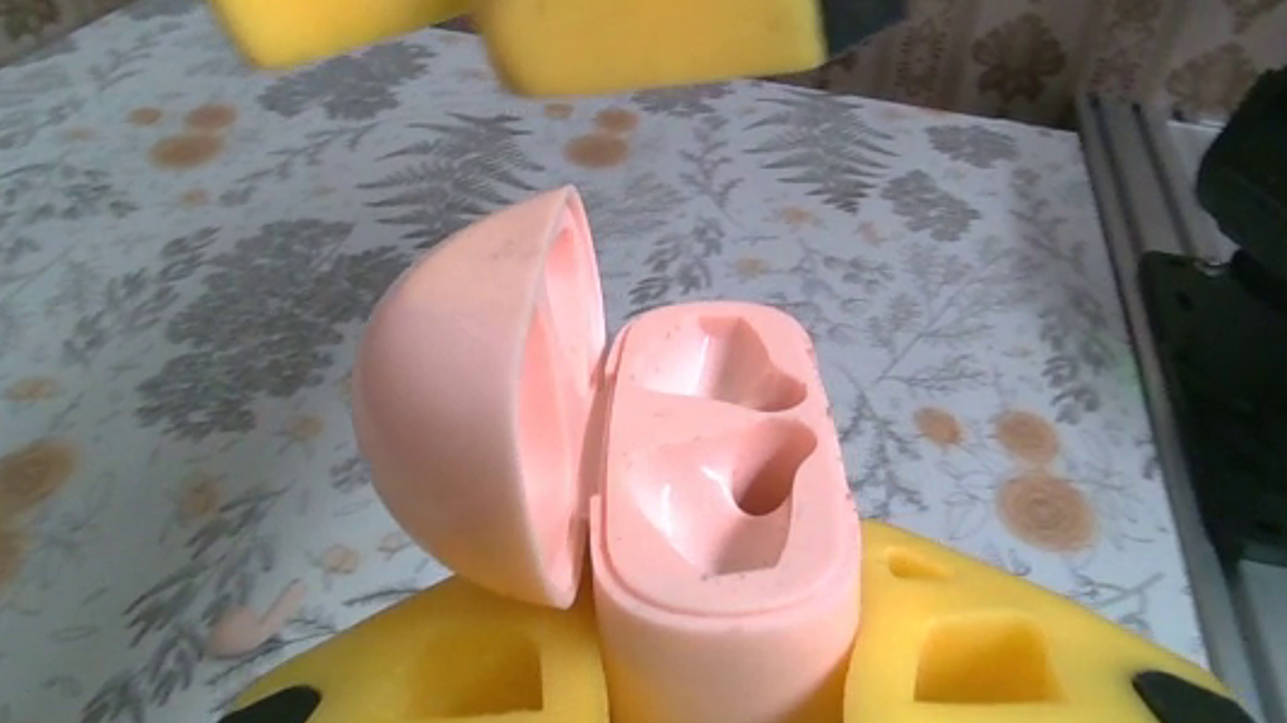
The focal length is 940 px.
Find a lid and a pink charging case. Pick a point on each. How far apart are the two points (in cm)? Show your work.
Lid: at (483, 348), depth ≈ 6.4 cm
Pink charging case: at (668, 459), depth ≈ 7.8 cm
Gap in the image plane ≈ 1.6 cm
Depth gap = 7.8 − 6.4 = 1.4 cm
Straight-line distance = √(gap in the image plane² + depth gap²) = √(1.6² + 1.4²) = 2.1 cm
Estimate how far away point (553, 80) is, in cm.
10.2
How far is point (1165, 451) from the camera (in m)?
0.410
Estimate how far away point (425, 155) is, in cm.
56.1
